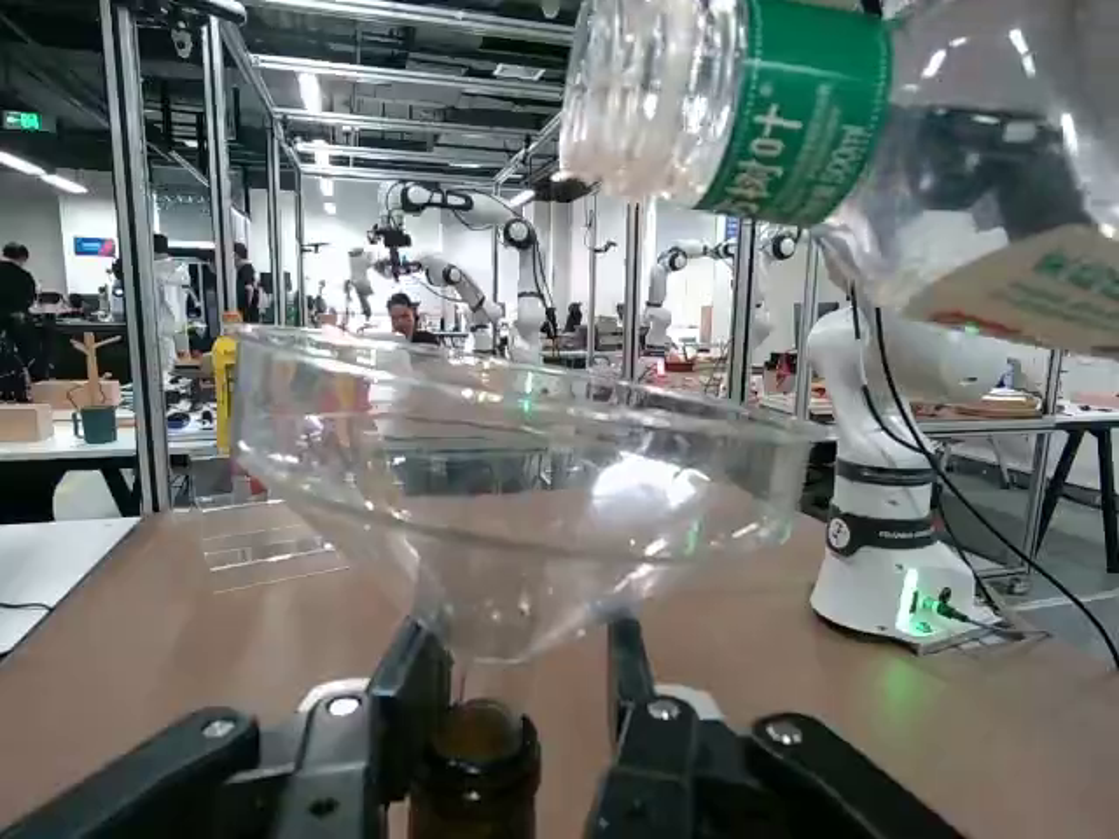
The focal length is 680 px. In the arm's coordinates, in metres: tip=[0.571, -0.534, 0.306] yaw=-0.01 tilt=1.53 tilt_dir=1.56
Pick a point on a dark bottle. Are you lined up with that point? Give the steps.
Dark bottle: pixel (476, 785)
Going straight down, the gripper lands at: (527, 721)
Offset right in the picture ≈ -0.010 m
Offset up in the picture ≈ -0.017 m
Picture right, in the arm's axes = (cos(yaw), sin(yaw)) = (cos(-0.01), sin(-0.01)) = (1.000, -0.010)
Picture up, in the arm's axes = (-sin(yaw), cos(yaw)) = (0.010, 1.000)
Move = offset right × picture right + offset up × picture up = -0.010 × (1.000, -0.010) + (-0.017) × (0.010, 1.000) = (-0.010, -0.017) m
Target = tip + move = (0.571, -0.534) + (-0.010, -0.017) = (0.561, -0.551) m
Length of the move = √((-0.010)² + (-0.017)²) = 0.01972 m
Lined up (within 0.02 m)? 0.01972 < 0.02, so yes
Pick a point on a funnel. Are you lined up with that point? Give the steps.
Funnel: pixel (518, 499)
Going straight down, the gripper lands at: (527, 721)
Offset right in the picture ≈ 0.001 m
Offset up in the picture ≈ -0.043 m (measured parallel to the ground, though from here the point appears above the landing spot)
Picture right, in the arm's axes = (cos(yaw), sin(yaw)) = (cos(-0.01), sin(-0.01)) = (1.000, -0.010)
Picture up, in the arm's axes = (-sin(yaw), cos(yaw)) = (0.010, 1.000)
Move = offset right × picture right + offset up × picture up = 0.001 × (1.000, -0.010) + (-0.043) × (0.010, 1.000) = (0.001, -0.043) m
Target = tip + move = (0.571, -0.534) + (0.001, -0.043) = (0.572, -0.577) m
Length of the move = √(0.001² + (-0.043)²) = 0.043 m
Lined up (within 0.02 m)? 0.043 ≥ 0.02, so no
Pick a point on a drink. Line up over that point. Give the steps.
Drink: pixel (941, 138)
Going straight down, the gripper lands at: (527, 721)
Offset right in the picture ≈ 0.114 m
Offset up in the picture ≈ 0.059 m
Picture right, in the arm's axes = (cos(yaw), sin(yaw)) = (cos(-0.01), sin(-0.01)) = (1.000, -0.010)
Picture up, in the arm's axes = (-sin(yaw), cos(yaw)) = (0.010, 1.000)
Move = offset right × picture right + offset up × picture up = 0.114 × (1.000, -0.010) + 0.059 × (0.010, 1.000) = (0.115, 0.058) m
Target = tip + move = (0.571, -0.534) + (0.115, 0.058) = (0.686, -0.476) m
Length of the move = √(0.115² + 0.058²) = 0.129 m
Lined up to begin with (within 0.02 m)? 0.129 ≥ 0.02, so no
